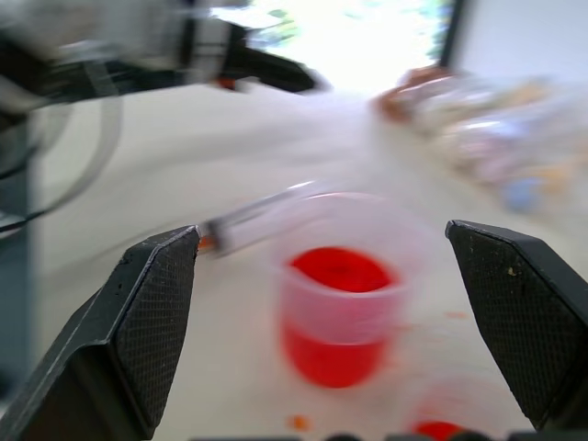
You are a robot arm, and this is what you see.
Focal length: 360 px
(1) Which object lies further away from the lens, pixel (265, 80) or pixel (176, 253)?
Options: pixel (176, 253) | pixel (265, 80)
Solution: pixel (265, 80)
(2) Which object lies further away from the lens, pixel (432, 102) or pixel (514, 287)?
Options: pixel (514, 287) | pixel (432, 102)
Solution: pixel (432, 102)
(3) Which object lies further away from the lens, pixel (540, 321) or pixel (170, 58)?
Options: pixel (540, 321) | pixel (170, 58)
Solution: pixel (170, 58)
(4) Tell me the distance from the viewpoint to pixel (101, 319). (in metres) No need to be exact.
Solution: 0.06 meters
